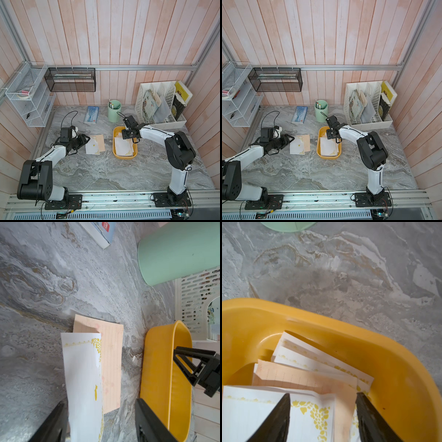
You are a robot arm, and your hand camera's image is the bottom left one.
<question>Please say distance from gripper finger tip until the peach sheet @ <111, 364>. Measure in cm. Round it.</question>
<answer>11 centimeters</answer>
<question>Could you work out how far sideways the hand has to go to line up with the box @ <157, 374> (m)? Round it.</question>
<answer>0.11 meters right</answer>
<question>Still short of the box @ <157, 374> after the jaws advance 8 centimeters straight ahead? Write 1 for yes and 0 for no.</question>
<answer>1</answer>
